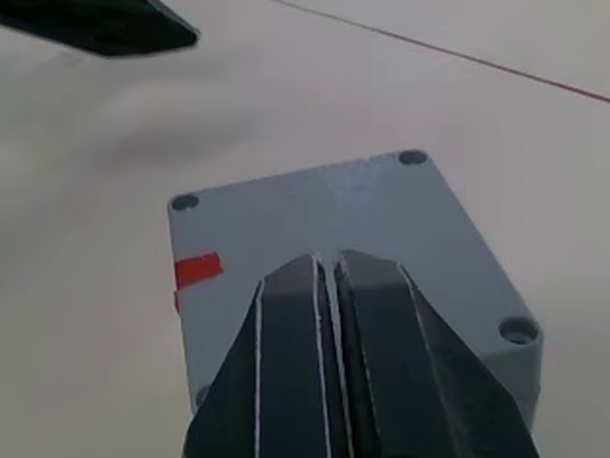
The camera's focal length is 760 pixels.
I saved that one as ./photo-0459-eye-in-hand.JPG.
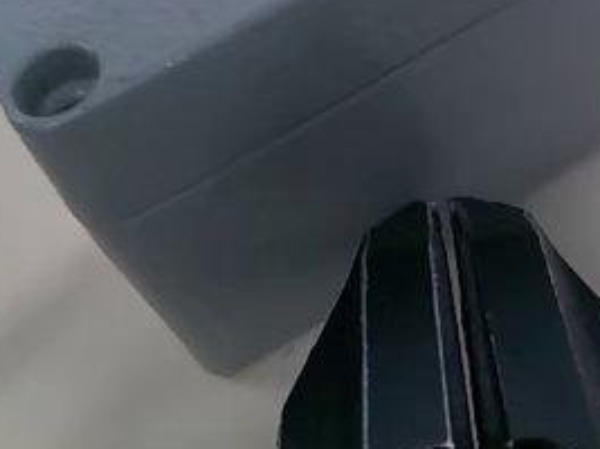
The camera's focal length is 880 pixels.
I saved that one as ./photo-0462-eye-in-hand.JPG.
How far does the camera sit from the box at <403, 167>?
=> 9.1 cm
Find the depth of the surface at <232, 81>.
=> 7.1 cm
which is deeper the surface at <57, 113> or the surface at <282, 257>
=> the surface at <282, 257>
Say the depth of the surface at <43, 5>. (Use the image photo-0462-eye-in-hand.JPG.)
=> 7.1 cm
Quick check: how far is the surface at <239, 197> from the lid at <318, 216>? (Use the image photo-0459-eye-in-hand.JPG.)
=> 2.0 cm
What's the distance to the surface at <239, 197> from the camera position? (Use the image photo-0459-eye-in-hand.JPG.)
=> 16.6 cm
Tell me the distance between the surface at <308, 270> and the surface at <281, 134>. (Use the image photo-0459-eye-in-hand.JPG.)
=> 21.8 cm
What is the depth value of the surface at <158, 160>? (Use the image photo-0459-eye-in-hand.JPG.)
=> 30.0 cm
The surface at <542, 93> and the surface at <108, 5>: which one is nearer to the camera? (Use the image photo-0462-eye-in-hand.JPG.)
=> the surface at <108, 5>
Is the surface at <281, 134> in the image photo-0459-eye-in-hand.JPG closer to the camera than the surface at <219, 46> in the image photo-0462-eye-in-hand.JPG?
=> no
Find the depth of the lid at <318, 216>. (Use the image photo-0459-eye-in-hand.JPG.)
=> 15.7 cm
